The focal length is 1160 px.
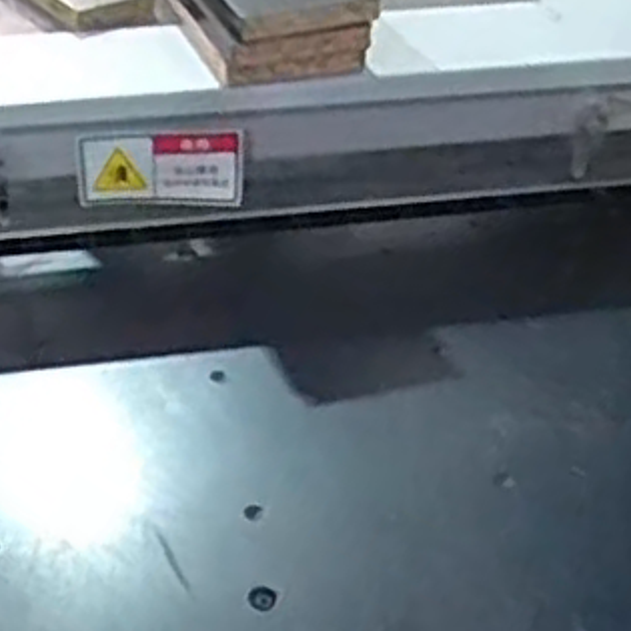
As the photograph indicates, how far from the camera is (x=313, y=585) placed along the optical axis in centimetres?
54.5

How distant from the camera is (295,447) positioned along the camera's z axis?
0.61 m

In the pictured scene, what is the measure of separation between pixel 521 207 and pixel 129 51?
11.74 inches

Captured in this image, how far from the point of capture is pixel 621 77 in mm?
811

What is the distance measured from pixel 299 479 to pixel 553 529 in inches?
5.10

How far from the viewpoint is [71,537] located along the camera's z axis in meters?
0.56

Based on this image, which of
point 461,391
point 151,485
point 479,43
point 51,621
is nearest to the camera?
point 51,621

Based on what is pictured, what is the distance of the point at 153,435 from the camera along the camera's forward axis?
60.7 cm

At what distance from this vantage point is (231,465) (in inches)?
23.63

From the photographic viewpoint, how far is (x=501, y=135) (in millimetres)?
803

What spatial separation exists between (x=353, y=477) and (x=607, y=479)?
5.45 inches

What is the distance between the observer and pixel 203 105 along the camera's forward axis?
0.70 m

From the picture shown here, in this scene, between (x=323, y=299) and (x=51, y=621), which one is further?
(x=323, y=299)

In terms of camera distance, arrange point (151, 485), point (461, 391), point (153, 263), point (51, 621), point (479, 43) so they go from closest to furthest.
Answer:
point (51, 621) < point (151, 485) < point (461, 391) < point (153, 263) < point (479, 43)

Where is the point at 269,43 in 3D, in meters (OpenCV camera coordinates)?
(-0.027, -0.161, 0.681)

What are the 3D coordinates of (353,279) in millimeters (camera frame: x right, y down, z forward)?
(25, -24, 775)

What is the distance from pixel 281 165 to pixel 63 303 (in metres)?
0.17

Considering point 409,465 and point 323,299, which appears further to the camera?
point 323,299

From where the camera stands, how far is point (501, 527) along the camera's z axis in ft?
1.93

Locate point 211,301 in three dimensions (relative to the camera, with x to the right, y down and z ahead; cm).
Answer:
(-7.0, -0.9, 77.4)

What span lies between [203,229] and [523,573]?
12.29 inches

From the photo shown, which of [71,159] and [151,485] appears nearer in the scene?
[151,485]

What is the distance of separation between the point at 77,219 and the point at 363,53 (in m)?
0.20
